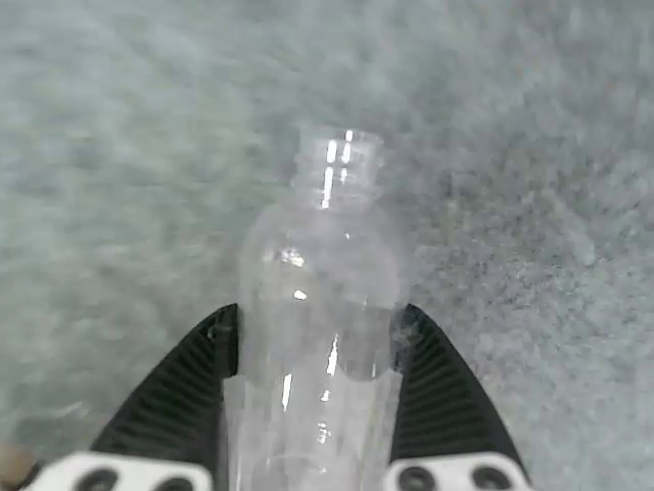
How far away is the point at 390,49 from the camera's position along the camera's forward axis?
162mm

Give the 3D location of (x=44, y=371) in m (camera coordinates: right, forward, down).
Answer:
(-0.119, 0.188, 0.051)

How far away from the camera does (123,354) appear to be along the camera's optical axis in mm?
189

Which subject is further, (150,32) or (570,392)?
(570,392)

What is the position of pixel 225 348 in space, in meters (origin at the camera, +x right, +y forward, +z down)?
(-0.027, 0.114, 0.025)

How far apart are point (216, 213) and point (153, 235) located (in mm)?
25

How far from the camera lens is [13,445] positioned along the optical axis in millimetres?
197

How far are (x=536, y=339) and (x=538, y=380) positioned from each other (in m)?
0.02

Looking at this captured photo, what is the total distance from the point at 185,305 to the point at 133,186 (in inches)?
1.97

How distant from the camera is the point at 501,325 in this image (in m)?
0.20

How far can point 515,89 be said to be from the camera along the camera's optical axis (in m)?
0.17

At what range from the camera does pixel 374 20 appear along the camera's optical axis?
0.519ft

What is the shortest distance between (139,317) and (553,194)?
17.2 cm

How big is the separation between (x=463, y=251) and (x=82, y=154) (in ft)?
0.48

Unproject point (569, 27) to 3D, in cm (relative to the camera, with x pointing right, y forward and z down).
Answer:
(8.3, 16.4, -7.8)

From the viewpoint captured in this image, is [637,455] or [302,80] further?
[637,455]

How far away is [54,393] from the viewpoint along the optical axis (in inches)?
7.55

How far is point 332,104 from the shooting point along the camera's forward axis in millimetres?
165

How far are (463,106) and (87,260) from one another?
0.15 m

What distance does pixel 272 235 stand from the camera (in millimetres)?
162

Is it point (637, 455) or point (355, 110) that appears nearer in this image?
point (355, 110)
